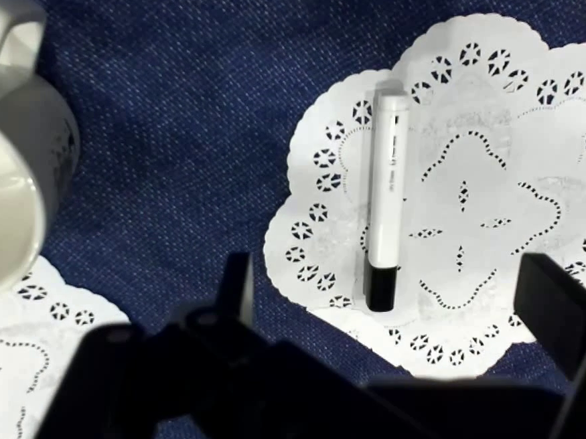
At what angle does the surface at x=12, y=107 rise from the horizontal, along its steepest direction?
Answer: 85°
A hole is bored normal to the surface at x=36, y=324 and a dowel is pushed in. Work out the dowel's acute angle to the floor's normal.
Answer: 1°
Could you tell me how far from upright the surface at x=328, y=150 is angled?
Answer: 88°
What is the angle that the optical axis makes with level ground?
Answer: 61°
